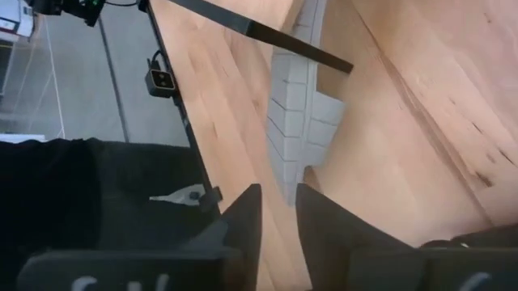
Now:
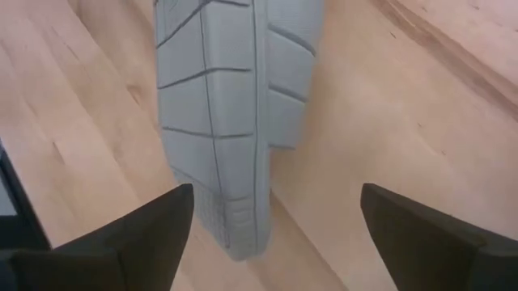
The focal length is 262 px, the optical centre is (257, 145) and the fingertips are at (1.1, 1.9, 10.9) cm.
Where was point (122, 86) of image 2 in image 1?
[249, 99]
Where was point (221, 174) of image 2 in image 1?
[286, 172]
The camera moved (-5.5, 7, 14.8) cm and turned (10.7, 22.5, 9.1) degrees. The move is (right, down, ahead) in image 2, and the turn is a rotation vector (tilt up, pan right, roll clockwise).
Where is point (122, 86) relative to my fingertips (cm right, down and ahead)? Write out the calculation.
Same point in image 1: (249, 99)
Lens distortion: small
Without the rotation = (249, 99) rotated by (-10.7, -22.5, -9.1) degrees = (136, 158)
Disparity in y = 158 - 86 = 72 px
Pixels from centre = 158 - 145 = 13 px
Depth = (focal length * move down - pixels from centre * move ahead) / disparity = (262 * 7 - 13 * 14.8) / 72 = (1834 - 192.4) / 72 = 1641.6 / 72 = 22.8 cm
Right of the camera: about -11.9 cm
Down from the camera: about -5.2 cm
From the fingertips = (right, down, depth) - fingertips = (-11.9, -5.2, 22.8) - (1.1, 1.9, 10.9) = (-13.0, -7.1, 11.9) cm
Is that point where the fingertips would close? no
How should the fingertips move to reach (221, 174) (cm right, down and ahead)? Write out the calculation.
Same point in image 1: (286, 172)
Lens distortion: small
Without the rotation = (286, 172) rotated by (-10.7, -22.5, -9.1) degrees = (189, 228)
Disparity in y = 228 - 174 = 54 px
Pixels from centre = 228 - 145 = 83 px
Depth = (focal length * move down - pixels from centre * move ahead) / disparity = (262 * 7 - 83 * 14.8) / 54 = (1834 - 1228.4) / 54 = 605.6 / 54 = 11.2 cm
Right of the camera = (x - centre x) * depth / focal length = (221 - 257) * 11.2 / 262 = -1.5 cm
Down from the camera = (y - centre y) * depth / focal length = (174 - 145) * 11.2 / 262 = 1.2 cm
From the fingertips = (right, down, depth) - fingertips = (-1.5, 1.2, 11.2) - (1.1, 1.9, 10.9) = (-2.6, -0.7, 0.3) cm
Is that point where the fingertips would close? maybe
